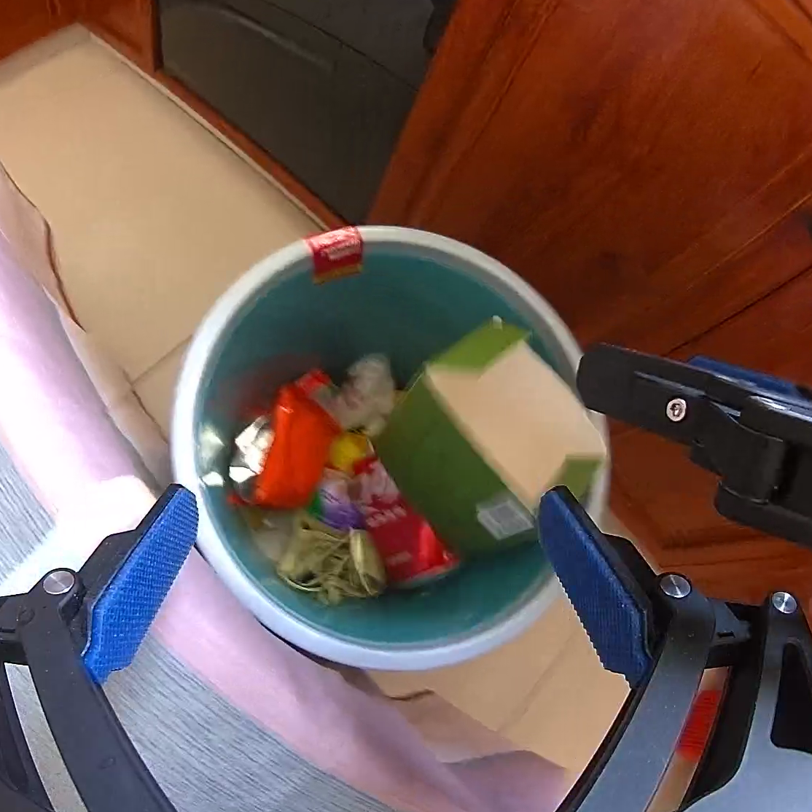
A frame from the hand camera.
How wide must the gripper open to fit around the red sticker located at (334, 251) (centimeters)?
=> About 2.9 cm.
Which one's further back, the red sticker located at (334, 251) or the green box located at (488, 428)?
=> The red sticker.
